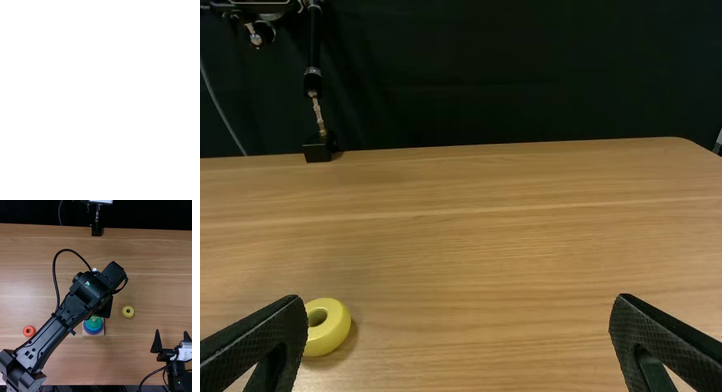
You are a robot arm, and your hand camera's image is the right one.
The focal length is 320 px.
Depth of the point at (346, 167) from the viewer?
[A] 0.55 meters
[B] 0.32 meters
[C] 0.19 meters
A
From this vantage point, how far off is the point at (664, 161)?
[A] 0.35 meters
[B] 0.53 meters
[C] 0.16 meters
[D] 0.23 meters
B
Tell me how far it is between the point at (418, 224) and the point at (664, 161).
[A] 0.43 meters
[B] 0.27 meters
A
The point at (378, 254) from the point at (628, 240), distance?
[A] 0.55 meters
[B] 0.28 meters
B
